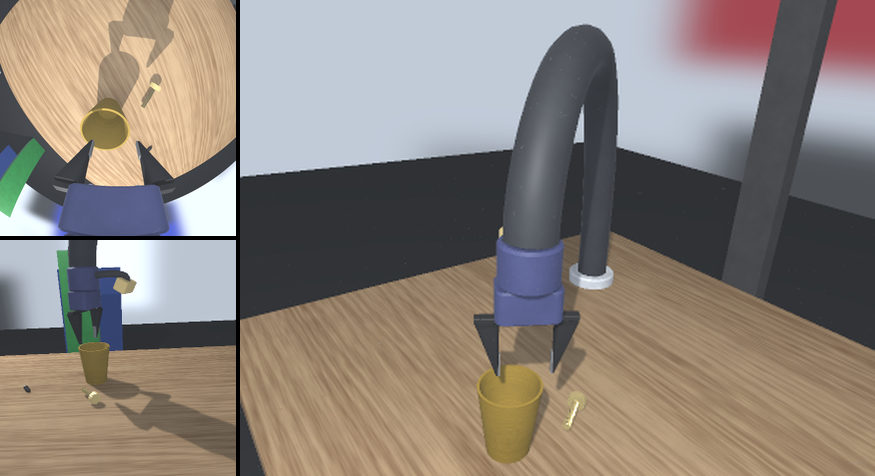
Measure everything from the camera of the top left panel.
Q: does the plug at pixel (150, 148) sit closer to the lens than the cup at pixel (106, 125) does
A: No
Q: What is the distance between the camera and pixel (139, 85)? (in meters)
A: About 0.210 meters
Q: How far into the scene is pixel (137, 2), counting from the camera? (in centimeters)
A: About 12.3 centimeters
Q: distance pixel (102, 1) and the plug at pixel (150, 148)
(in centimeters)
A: About 38.5 centimeters
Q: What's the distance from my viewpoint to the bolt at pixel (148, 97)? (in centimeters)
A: About 20.7 centimeters
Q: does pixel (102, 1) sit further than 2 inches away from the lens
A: Yes
